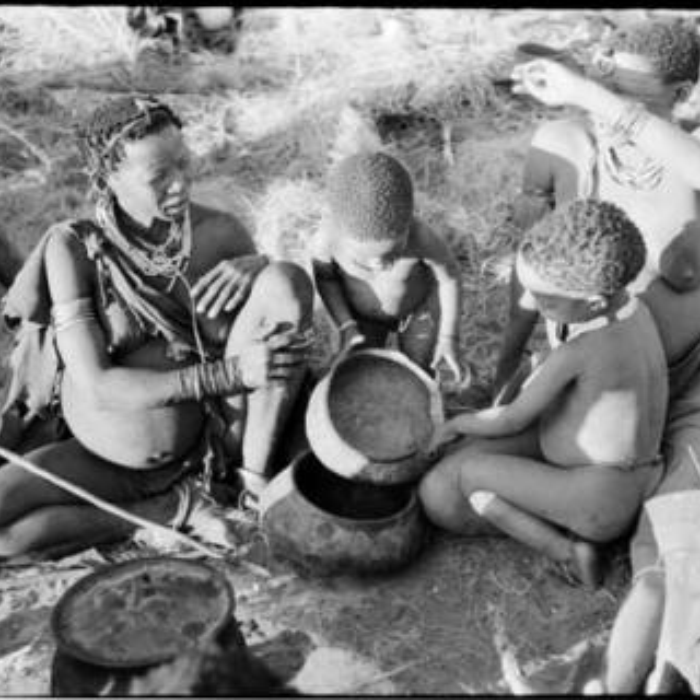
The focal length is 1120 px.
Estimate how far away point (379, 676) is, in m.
3.271
